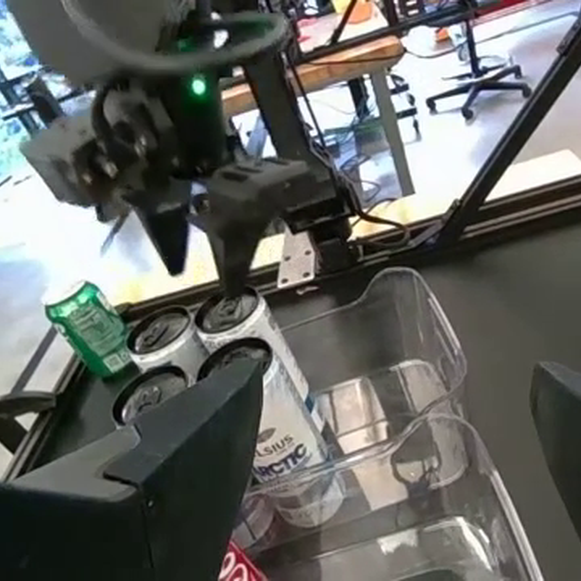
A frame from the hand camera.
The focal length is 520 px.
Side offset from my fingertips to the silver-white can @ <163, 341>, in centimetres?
Close to 15.8 centimetres left.
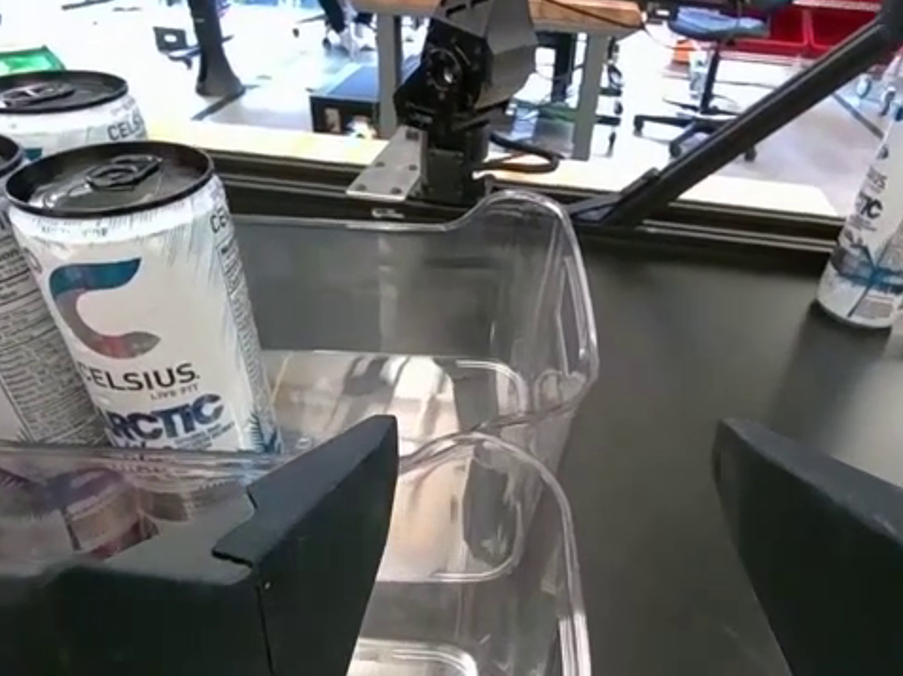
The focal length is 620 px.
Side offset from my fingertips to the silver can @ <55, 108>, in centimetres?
Close to 17.7 centimetres left.
